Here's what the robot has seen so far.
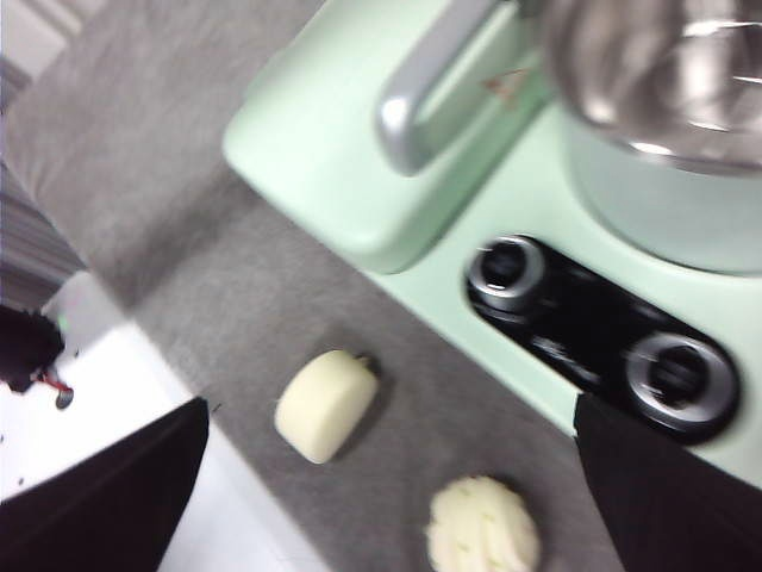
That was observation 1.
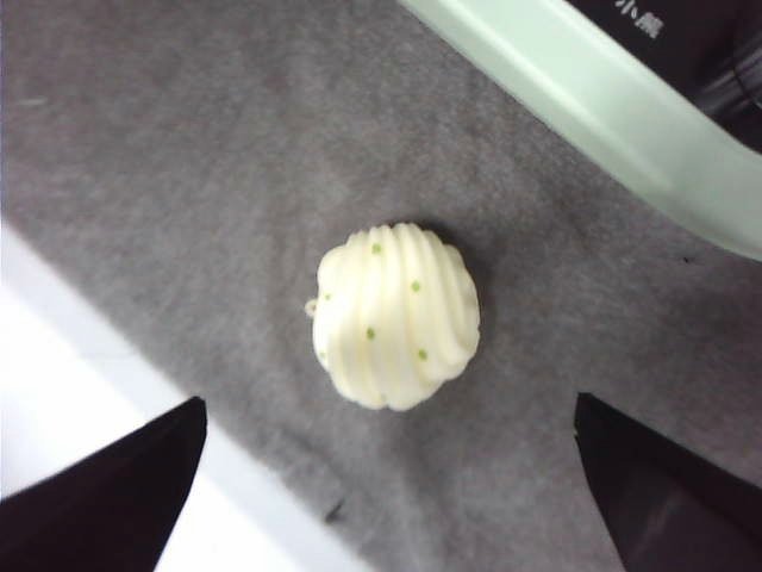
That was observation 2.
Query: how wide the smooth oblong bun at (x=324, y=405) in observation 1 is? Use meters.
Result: 0.064
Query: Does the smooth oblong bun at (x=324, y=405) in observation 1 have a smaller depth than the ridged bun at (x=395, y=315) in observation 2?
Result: nope
